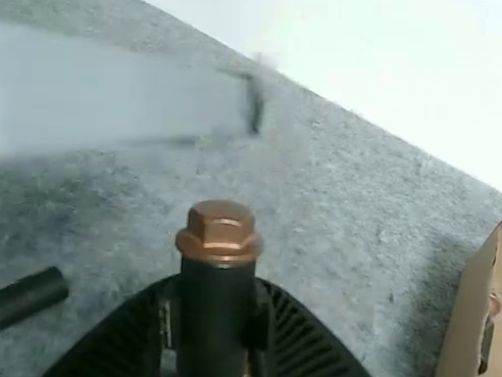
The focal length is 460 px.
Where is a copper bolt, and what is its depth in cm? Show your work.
Position in the image: (220, 233)
Endpoints: (218, 199), (218, 267)
Size in pixels = 267 - 199 = 68 px
True size: about 1.8 cm
Depth = focal length * true size / size in pixels = 460 * 1.8 / 68 = 12.2 cm
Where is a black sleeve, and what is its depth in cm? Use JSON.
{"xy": [212, 338], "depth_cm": 11.8}
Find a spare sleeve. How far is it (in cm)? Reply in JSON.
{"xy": [26, 297], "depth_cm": 22.0}
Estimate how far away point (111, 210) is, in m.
0.296
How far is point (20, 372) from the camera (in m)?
0.205
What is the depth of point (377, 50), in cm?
45.6
